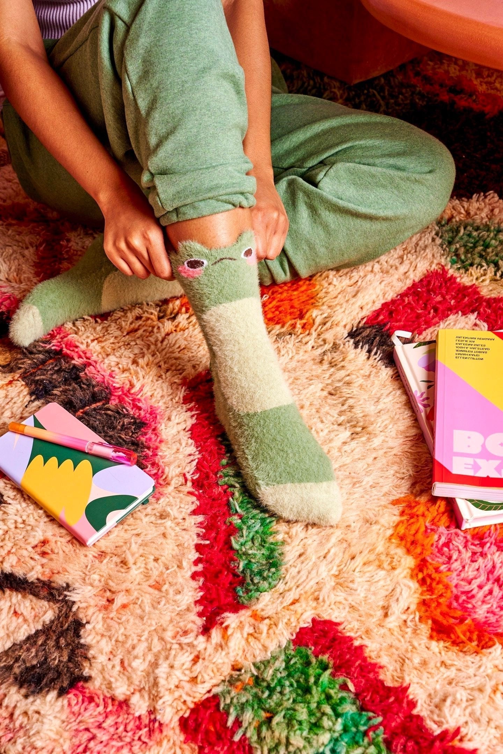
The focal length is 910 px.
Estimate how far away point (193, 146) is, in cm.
83.7
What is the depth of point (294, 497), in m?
0.901
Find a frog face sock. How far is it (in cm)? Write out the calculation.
Position in the image: (254, 384)
Edge pixels: (195, 242), (306, 520)
Size in pixels = sqrt((306 - 195)**2 + (520 - 242)**2) = 299 px
Actual size ~ 30.0 cm
Distance from the camera = focal length * actual size / size in pixels = 910 * 30.0 / 299 = 91.3 cm
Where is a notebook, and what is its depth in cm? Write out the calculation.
Position in the image: (423, 407)
Edge pixels: (399, 330), (479, 525)
Size in pixels = sqrt((479 - 399)**2 + (525 - 330)**2) = 211 px
Actual size ~ 22.7 cm
Distance from the camera = focal length * actual size / size in pixels = 910 * 22.7 / 211 = 97.9 cm
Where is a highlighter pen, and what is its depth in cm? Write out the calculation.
Position in the image: (78, 444)
Edge pixels: (9, 424), (136, 459)
Size in pixels = sqrt((136 - 9)**2 + (459 - 424)**2) = 132 px
Actual size ~ 13.4 cm
Distance from the camera = focal length * actual size / size in pixels = 910 * 13.4 / 132 = 92.4 cm
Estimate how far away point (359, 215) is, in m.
1.058
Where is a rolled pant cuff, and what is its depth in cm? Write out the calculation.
Position in the image: (203, 208)
Edge pixels: (158, 217), (254, 197)
Size in pixels = sqrt((254 - 158)**2 + (217 - 197)**2) = 98 px
Actual size ~ 9.2 cm
Distance from the camera = focal length * actual size / size in pixels = 910 * 9.2 / 98 = 85.4 cm
